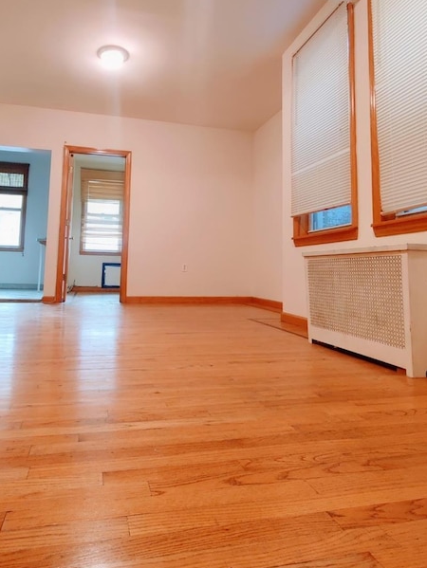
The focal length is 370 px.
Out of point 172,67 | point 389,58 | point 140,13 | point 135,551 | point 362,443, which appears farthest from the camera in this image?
point 172,67

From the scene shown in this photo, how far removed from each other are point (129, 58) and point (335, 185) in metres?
2.44

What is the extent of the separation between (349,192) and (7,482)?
98.0 inches

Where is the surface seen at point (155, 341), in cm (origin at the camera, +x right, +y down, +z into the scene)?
(-38, 36, 242)

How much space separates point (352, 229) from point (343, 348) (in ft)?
2.69

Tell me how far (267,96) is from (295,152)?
5.06 ft

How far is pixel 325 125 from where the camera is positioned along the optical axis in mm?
2828

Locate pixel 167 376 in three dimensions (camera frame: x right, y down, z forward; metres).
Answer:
(-0.20, 0.39, 1.65)

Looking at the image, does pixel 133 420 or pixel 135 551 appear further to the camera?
pixel 133 420

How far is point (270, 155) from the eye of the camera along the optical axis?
4990mm

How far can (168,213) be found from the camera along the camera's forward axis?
17.0 feet

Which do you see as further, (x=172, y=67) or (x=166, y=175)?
(x=166, y=175)

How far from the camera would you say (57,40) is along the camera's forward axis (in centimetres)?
312

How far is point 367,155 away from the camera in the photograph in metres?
2.42

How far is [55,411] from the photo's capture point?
1.22 meters

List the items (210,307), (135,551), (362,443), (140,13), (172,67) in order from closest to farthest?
(135,551) → (362,443) → (140,13) → (172,67) → (210,307)

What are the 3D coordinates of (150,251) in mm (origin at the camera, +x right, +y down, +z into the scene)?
(-889, -468, 5119)

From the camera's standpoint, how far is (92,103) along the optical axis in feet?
14.7

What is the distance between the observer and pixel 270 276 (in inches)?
196

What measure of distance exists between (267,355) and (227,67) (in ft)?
9.98

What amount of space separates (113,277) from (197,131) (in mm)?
3287

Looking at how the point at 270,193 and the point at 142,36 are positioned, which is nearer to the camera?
the point at 142,36

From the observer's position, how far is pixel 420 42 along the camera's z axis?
1983 millimetres
